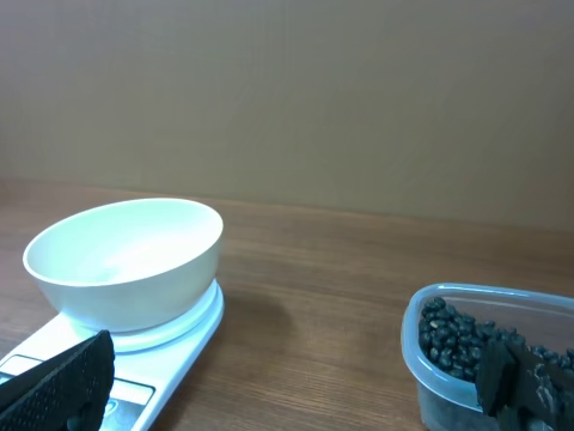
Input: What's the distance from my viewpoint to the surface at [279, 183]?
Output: about 26.0 inches
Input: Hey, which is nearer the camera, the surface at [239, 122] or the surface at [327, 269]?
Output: the surface at [327, 269]
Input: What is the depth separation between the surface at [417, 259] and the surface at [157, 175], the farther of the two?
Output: about 9.4 inches
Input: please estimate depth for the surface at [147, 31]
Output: about 24.5 inches
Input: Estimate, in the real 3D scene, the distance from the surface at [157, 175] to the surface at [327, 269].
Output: about 16.2 inches
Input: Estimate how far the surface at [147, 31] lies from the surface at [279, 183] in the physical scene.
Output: about 12.6 inches
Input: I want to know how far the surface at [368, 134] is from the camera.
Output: about 22.8 inches
